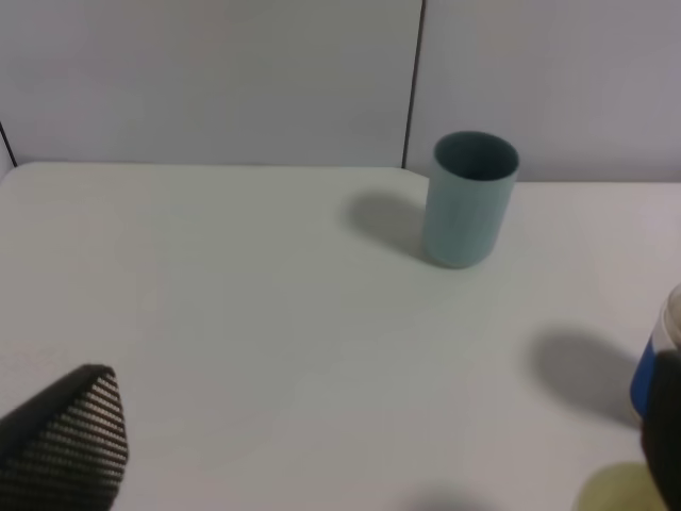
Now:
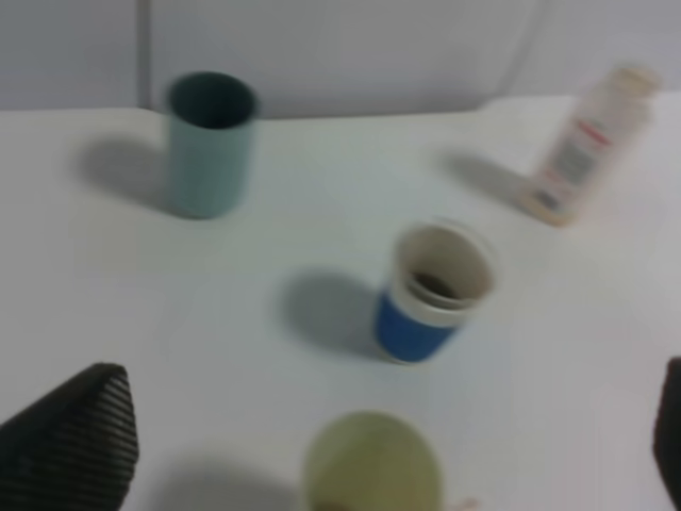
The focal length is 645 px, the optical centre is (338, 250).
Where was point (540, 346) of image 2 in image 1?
out of view
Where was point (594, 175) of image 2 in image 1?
out of view
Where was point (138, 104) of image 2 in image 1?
[399, 165]
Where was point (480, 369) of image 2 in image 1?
out of view
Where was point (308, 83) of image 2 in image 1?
[563, 148]
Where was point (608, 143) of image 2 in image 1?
out of view
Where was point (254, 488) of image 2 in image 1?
out of view
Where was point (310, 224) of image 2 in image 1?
[560, 283]
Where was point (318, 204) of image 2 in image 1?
[569, 265]
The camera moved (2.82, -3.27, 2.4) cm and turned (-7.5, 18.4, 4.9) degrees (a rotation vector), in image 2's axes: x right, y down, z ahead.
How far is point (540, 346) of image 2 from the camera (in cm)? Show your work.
Match in image 1: out of view, so can't triangulate
Depth by eye ≈ 53.1 cm
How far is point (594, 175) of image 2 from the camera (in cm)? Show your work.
Match in image 1: out of view, so can't triangulate
Depth by eye ≈ 55.5 cm
